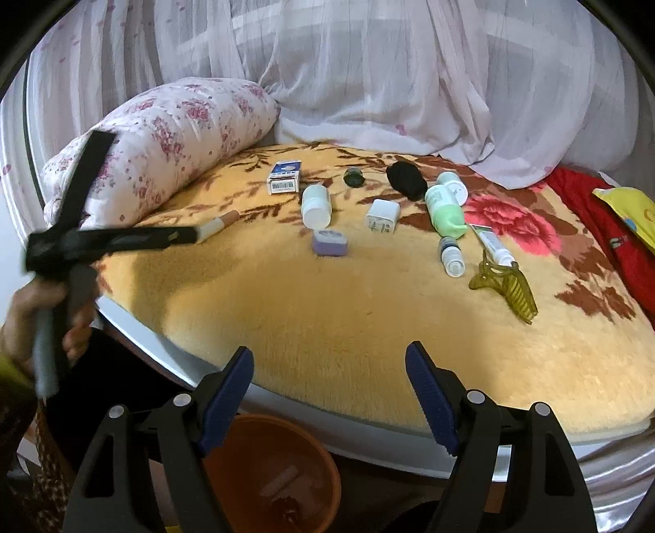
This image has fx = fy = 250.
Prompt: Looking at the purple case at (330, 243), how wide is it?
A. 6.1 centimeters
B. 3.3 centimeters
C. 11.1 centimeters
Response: B

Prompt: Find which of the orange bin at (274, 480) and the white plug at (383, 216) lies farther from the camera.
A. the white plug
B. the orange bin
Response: B

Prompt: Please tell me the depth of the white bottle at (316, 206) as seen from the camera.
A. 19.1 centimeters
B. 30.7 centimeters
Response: B

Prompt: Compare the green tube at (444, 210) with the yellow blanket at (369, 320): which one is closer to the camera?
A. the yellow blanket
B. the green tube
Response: A

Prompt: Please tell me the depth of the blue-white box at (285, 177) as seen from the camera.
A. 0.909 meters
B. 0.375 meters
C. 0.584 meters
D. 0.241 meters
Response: B

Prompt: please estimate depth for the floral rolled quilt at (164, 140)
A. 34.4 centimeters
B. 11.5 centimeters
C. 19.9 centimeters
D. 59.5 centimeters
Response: A

